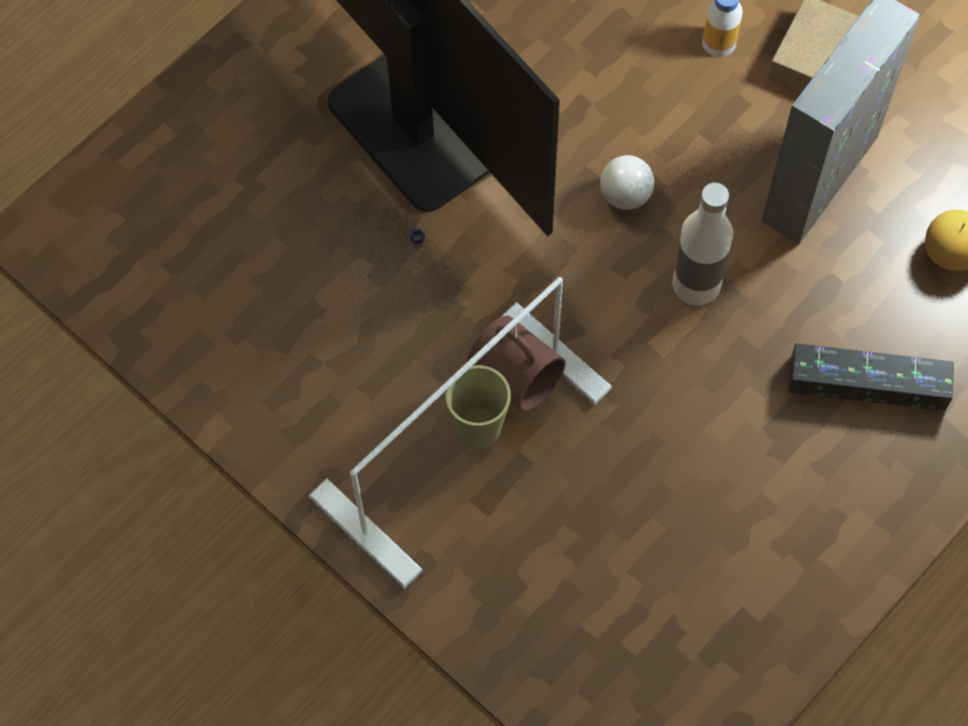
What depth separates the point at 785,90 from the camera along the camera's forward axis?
2562mm

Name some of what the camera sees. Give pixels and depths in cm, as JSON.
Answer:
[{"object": "box", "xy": [871, 376], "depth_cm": 236.0}, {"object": "ball", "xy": [627, 182], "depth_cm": 244.0}]

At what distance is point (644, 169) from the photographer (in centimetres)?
244.9

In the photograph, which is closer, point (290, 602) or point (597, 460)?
point (597, 460)

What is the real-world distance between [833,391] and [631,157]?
0.380 metres

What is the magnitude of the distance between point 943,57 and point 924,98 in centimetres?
6.9

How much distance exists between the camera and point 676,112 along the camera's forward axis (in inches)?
100.41

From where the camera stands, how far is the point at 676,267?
240.4cm

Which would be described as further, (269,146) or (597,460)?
(269,146)

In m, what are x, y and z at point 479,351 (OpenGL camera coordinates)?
(-0.005, 0.013, -2.188)

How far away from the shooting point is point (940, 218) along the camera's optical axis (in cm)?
242.2

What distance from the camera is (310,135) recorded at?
2.541m

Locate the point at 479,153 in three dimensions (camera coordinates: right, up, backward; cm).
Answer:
(-0.5, 25.5, -242.3)

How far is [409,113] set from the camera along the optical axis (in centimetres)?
246.9

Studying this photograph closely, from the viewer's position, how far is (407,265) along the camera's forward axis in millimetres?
2467

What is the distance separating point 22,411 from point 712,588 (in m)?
1.506

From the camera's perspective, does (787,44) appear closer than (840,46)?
No

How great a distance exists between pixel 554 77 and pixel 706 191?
1.331ft
